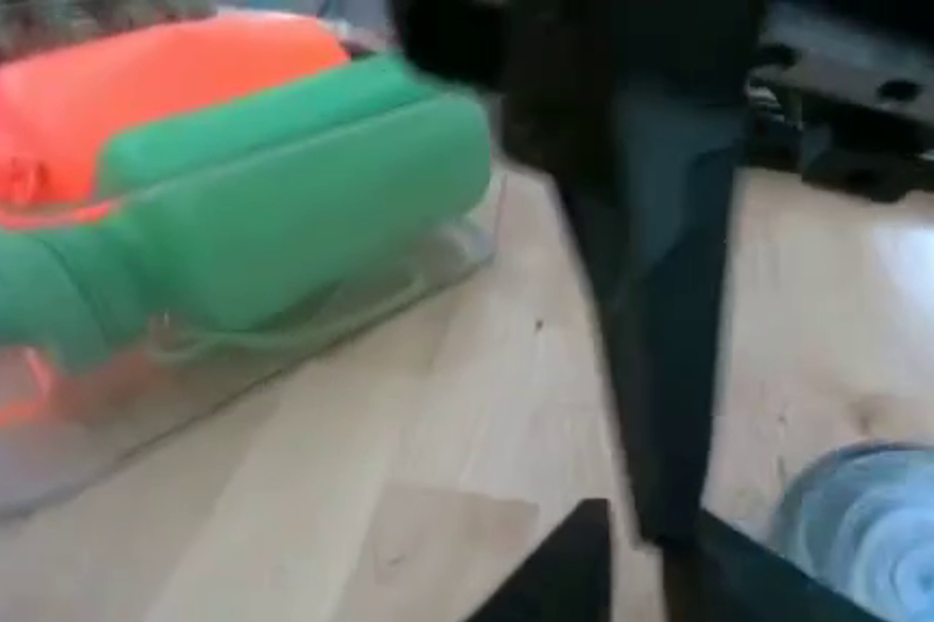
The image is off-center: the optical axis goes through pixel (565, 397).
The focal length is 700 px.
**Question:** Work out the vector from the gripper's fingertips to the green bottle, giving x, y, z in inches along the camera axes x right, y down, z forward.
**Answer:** (-4.0, -3.4, 4.5)

